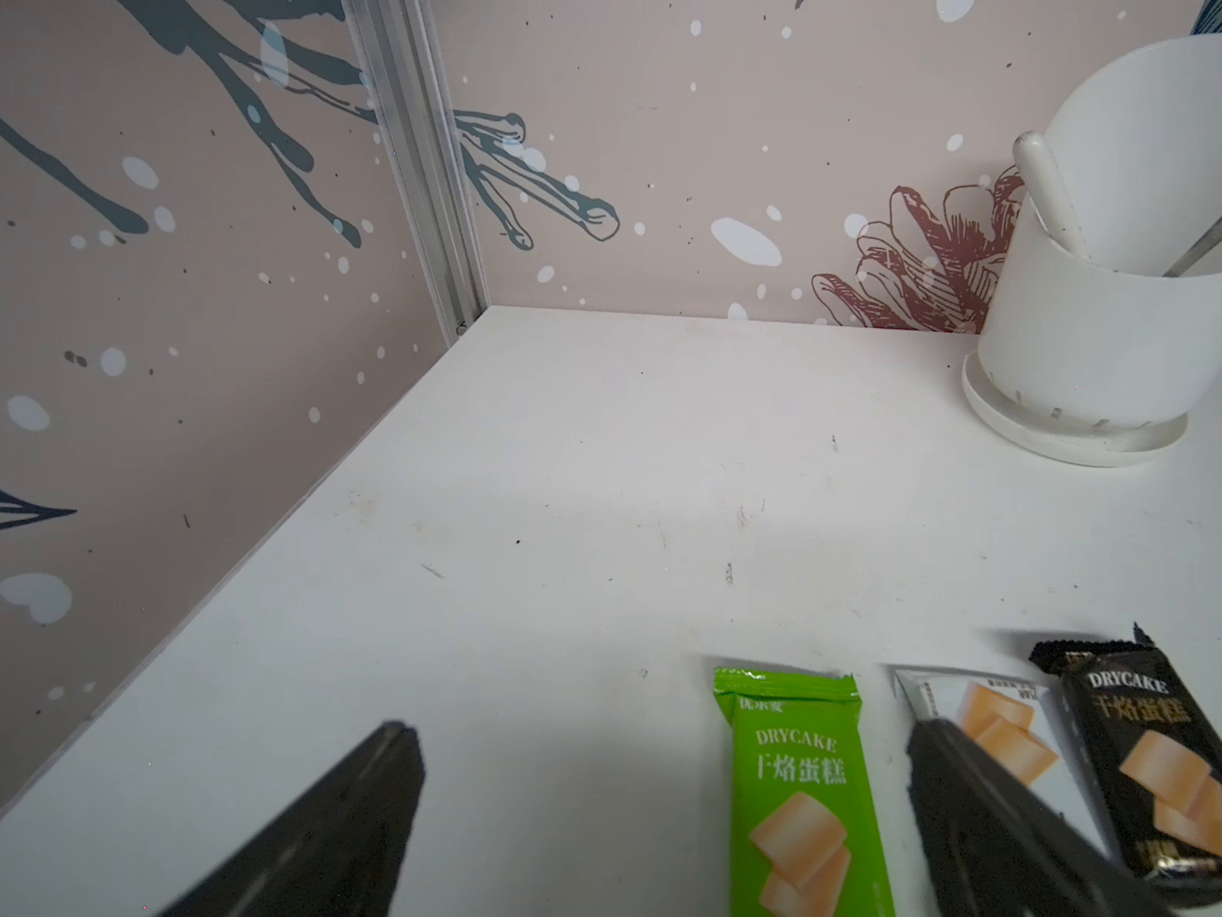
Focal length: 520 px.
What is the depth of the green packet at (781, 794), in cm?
17.1
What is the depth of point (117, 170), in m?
0.245
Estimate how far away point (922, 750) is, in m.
0.092
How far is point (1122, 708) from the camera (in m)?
0.180
